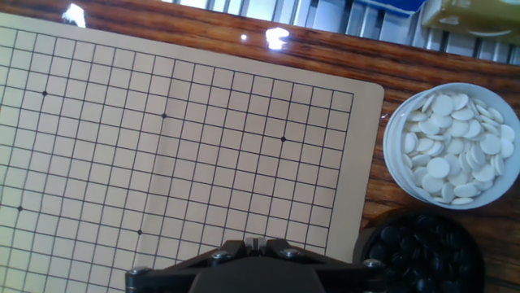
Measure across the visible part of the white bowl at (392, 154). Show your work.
Actual size ≈ 12.8 cm
Edge pixels: (451, 83), (451, 208)
Apparent size = 208 - 83 = 125 px
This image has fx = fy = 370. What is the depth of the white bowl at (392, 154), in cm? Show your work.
Depth = focal length × actual size / apparent size = 370 × 12.8 / 125 = 37.9 cm
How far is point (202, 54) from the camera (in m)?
0.427
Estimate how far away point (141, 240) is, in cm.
41.7
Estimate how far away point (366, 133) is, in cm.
42.2
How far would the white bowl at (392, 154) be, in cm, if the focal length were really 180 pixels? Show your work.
Depth = focal length × actual size / apparent size = 180 × 12.8 / 125 = 18.4 cm
